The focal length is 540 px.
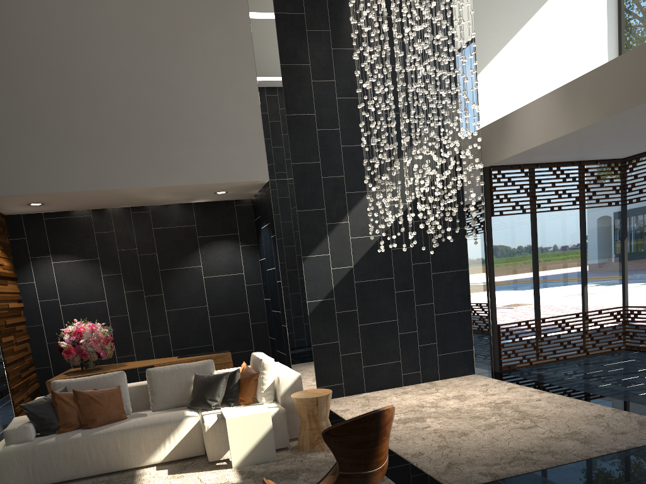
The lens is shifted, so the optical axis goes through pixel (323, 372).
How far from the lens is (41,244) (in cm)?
708

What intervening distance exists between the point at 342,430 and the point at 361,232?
16.0 ft

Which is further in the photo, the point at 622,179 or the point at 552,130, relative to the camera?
the point at 622,179

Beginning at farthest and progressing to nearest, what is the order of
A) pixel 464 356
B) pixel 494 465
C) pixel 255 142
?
pixel 464 356 > pixel 255 142 > pixel 494 465

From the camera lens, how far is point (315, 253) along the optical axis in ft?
22.4

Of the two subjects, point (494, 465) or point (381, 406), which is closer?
point (494, 465)

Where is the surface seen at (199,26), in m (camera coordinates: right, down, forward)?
(-1.38, -3.88, 6.10)

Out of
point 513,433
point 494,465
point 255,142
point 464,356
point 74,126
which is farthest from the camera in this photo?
point 464,356

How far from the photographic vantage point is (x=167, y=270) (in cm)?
756

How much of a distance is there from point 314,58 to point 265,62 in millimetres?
598

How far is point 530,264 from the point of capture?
7.72 meters

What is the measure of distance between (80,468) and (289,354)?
2.89 meters

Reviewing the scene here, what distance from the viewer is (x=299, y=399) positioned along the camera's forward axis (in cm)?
498

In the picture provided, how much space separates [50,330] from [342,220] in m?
4.12

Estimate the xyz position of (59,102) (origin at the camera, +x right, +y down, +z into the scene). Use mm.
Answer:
(-2811, -2886, 5805)

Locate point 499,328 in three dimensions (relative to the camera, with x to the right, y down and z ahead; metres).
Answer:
(2.46, -0.62, 7.60)

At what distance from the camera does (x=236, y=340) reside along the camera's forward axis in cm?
797

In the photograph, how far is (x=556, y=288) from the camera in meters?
7.91

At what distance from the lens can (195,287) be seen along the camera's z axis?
25.3 ft

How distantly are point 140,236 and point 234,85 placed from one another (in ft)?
7.73

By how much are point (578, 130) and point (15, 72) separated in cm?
589

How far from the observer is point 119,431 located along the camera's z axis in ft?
16.3

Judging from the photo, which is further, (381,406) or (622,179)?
(622,179)
